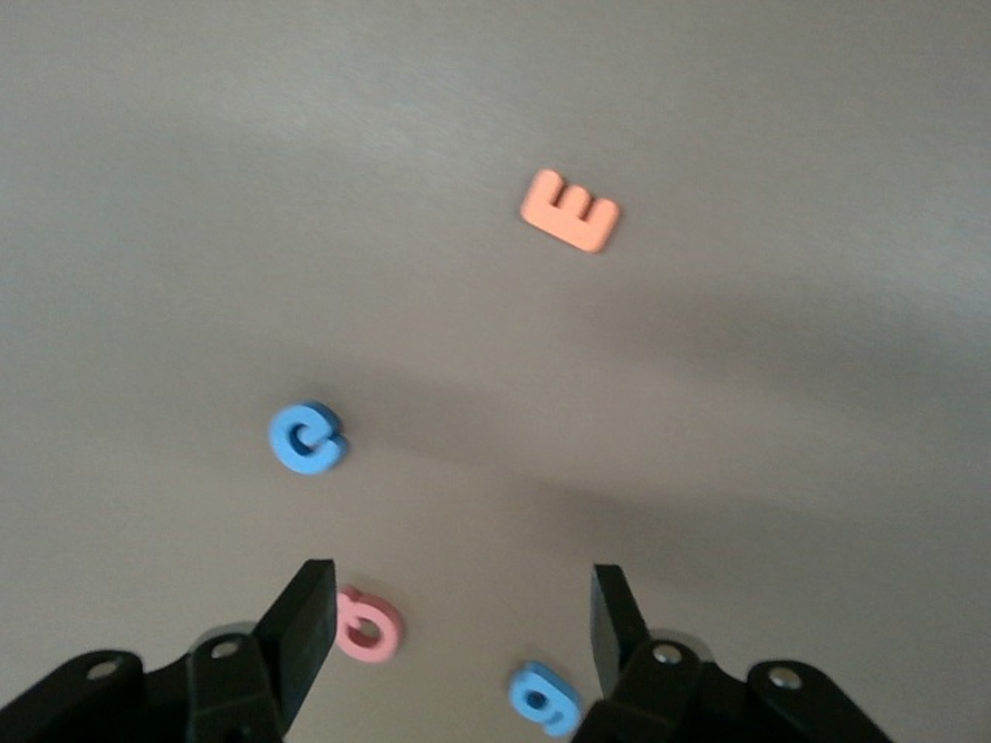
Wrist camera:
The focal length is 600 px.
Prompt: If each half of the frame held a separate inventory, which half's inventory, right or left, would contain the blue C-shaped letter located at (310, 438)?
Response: left

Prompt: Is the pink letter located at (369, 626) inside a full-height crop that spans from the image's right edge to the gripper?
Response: no

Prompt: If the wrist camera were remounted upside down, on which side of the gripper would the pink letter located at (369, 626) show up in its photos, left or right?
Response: right

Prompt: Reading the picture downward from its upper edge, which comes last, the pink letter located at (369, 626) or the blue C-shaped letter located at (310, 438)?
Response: the pink letter

